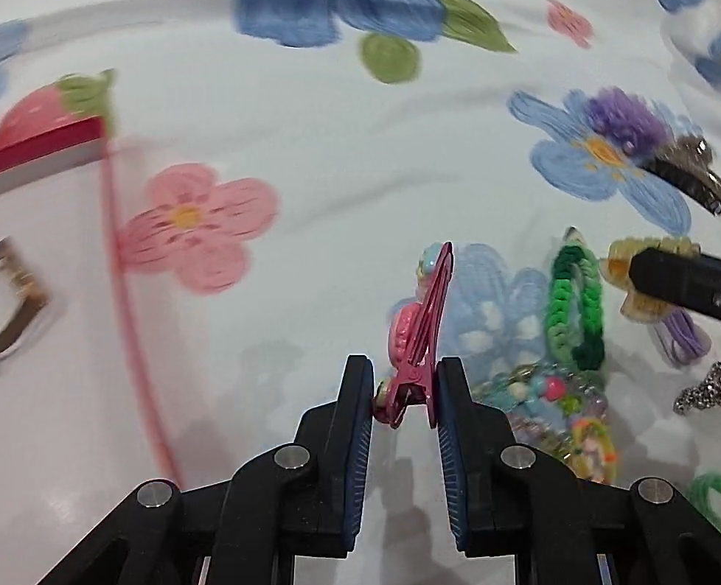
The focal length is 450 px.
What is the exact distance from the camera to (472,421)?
0.092 m

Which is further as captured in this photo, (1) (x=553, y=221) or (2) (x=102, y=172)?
(1) (x=553, y=221)

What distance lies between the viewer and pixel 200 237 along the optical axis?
20.7cm

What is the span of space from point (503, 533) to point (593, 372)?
0.163 metres

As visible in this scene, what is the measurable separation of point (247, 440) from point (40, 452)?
9.1cm

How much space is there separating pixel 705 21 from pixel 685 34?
0.039 metres

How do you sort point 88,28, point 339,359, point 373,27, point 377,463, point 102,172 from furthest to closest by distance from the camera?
point 373,27 → point 88,28 → point 102,172 → point 339,359 → point 377,463

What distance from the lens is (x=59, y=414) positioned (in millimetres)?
154

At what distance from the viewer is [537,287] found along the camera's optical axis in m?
0.227

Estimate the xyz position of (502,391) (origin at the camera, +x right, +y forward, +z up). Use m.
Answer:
(0.063, 0.193, -0.045)

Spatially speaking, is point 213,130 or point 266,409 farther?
point 213,130

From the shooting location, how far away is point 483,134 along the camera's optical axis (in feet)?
0.918

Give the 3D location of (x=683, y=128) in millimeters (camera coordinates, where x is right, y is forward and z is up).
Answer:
(372, 403, 185)

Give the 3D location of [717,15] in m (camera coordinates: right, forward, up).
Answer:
(0.486, 0.390, 0.374)

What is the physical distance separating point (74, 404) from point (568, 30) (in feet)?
1.840

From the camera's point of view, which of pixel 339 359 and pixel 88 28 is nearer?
pixel 339 359

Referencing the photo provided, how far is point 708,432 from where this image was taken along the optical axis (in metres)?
0.195

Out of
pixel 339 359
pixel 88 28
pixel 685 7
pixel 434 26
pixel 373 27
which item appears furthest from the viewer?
pixel 685 7

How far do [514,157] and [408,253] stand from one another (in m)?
0.116

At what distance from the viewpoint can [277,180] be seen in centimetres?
22.9

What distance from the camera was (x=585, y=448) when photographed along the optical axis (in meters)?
0.173

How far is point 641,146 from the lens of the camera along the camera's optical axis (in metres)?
0.314
